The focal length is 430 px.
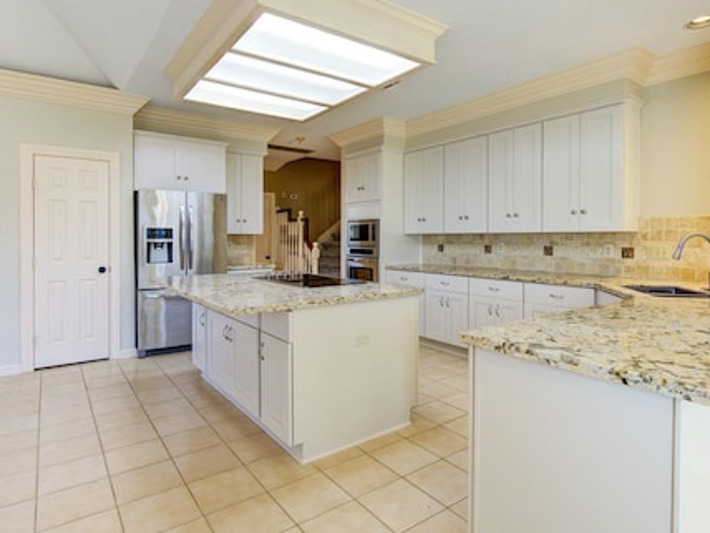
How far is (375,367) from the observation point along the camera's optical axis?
269 centimetres

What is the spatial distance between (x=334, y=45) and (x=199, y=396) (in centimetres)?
267

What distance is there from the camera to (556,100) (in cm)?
374

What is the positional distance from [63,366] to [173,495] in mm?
2660

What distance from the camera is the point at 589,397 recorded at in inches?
49.2

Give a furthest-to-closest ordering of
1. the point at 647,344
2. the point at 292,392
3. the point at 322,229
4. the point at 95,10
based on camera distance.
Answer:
the point at 322,229 → the point at 95,10 → the point at 292,392 → the point at 647,344

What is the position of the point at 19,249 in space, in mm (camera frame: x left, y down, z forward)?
(2974, -161, 3782)

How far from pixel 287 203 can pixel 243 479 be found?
22.5 feet

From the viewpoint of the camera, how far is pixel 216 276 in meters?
3.47

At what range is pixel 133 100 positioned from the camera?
13.5 feet

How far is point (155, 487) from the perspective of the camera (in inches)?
86.7

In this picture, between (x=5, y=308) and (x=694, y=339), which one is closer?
(x=694, y=339)

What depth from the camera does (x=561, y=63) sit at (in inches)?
132

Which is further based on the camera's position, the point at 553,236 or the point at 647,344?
the point at 553,236

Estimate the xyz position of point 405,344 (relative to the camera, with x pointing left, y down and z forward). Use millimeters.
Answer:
(-323, 488, 2818)

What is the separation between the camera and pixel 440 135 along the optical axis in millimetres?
4853

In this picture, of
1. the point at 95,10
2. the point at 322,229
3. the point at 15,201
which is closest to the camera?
the point at 95,10

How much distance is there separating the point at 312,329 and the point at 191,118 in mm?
3606

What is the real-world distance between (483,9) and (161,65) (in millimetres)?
2509

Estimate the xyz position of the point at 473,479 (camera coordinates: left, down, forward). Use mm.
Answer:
(-416, 737, 1580)

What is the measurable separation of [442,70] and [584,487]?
127 inches

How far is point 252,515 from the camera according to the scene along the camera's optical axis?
6.55 feet

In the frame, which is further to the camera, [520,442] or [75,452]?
[75,452]
